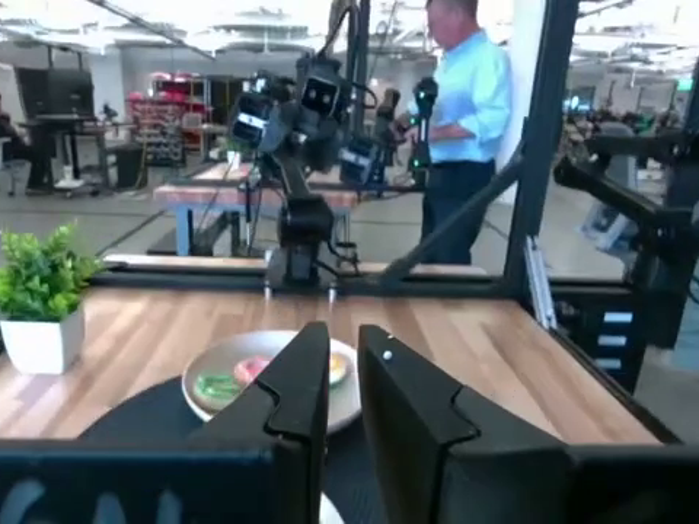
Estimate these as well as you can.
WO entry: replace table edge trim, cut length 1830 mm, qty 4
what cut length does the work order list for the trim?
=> The listed cut length is 1830 mm.
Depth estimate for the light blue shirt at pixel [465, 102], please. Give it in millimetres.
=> 1724 millimetres
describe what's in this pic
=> A dark gripper reaches over a wooden table with a plate of colorful round items and a potted plant, with a robot arm and a standing man behind it in a large open workspace.
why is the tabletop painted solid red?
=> It isn't red, the tabletop is light brown wood with a striped grain.
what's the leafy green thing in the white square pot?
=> a small potted plant
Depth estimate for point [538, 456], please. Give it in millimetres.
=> 43 millimetres
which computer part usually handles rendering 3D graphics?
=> the GPU
